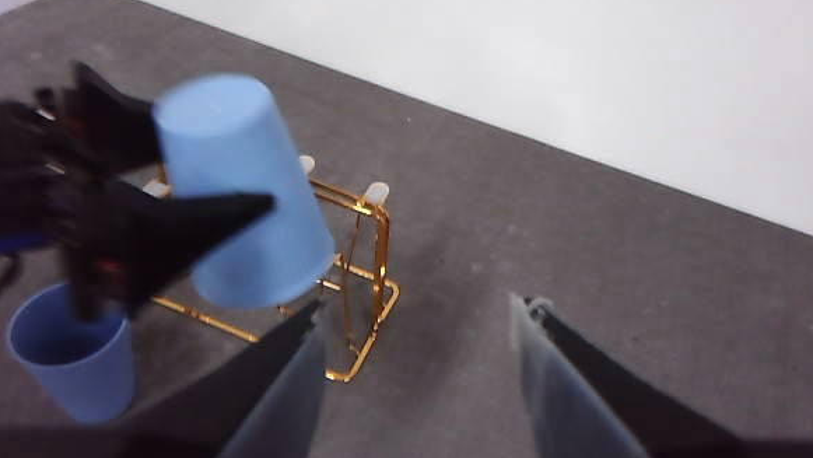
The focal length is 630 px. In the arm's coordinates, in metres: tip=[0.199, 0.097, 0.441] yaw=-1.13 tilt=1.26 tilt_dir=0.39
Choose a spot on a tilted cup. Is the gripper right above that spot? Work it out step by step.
Tilted cup: pixel (262, 160)
Where the gripper would land: below the image
Gap right in the image ≈ -0.074 m
Gap up in the image ≈ 0.181 m
Image right, in the arm's axes = (cos(yaw), sin(yaw)) = (cos(-1.13), sin(-1.13)) = (0.427, -0.904)
Image up, in the arm's axes = (-sin(yaw), cos(yaw)) = (0.904, 0.427)
Move = gap right × image right + gap up × image up = -0.074 × (0.427, -0.904) + 0.181 × (0.904, 0.427) = (0.132, 0.144) m
Goal = tip + move = (0.199, 0.097) + (0.132, 0.144) = (0.331, 0.241) m
Length of the move = √(0.132² + 0.144²) = 0.195 m
Lined up (within 0.02 m)? 0.195 ≥ 0.02, so no
